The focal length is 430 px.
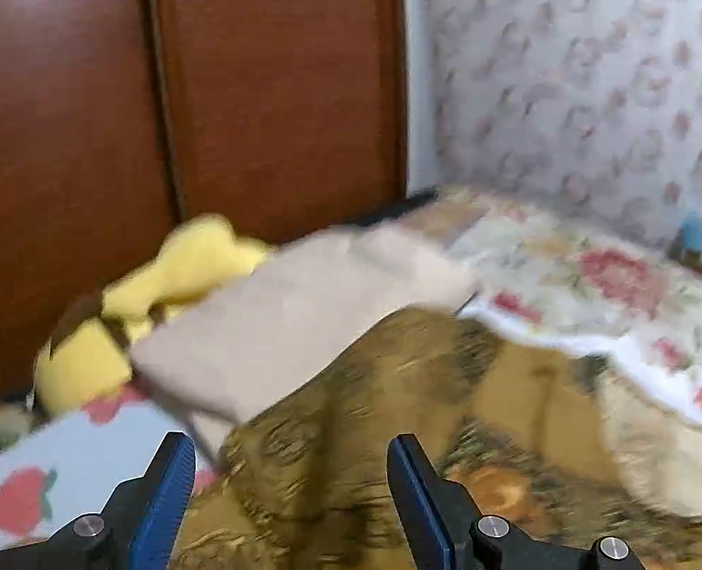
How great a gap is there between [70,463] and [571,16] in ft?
6.952

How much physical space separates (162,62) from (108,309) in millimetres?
513

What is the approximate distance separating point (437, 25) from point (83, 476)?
226.6cm

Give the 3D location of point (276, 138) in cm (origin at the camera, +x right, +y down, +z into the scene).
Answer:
(-16.8, -34.9, 97.3)

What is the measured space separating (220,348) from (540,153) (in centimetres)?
194.4

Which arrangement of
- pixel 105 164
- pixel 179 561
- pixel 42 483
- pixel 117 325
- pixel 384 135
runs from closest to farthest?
pixel 179 561
pixel 42 483
pixel 117 325
pixel 105 164
pixel 384 135

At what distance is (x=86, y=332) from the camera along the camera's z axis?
45.9cm

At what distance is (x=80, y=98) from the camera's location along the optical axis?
0.625 meters

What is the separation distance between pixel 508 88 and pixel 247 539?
6.843 ft

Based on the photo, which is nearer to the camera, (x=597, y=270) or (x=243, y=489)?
(x=243, y=489)

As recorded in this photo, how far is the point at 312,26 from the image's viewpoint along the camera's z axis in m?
0.929

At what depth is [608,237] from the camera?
1174 millimetres

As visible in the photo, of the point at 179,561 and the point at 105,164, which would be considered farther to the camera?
the point at 105,164

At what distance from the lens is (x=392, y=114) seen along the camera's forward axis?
1268 mm

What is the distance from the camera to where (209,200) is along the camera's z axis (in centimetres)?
88.4

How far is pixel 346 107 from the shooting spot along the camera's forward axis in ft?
3.651

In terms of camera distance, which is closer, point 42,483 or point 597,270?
point 42,483

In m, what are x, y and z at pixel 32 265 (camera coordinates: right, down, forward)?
(-0.592, -0.053, 0.653)

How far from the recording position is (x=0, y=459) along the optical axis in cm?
20.8

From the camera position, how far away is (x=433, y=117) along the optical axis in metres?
2.139

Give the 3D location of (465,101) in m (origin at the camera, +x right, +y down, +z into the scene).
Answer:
(0.586, -0.915, 1.969)

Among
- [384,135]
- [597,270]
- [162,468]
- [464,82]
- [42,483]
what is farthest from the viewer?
[464,82]

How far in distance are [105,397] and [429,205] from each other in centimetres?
108.5
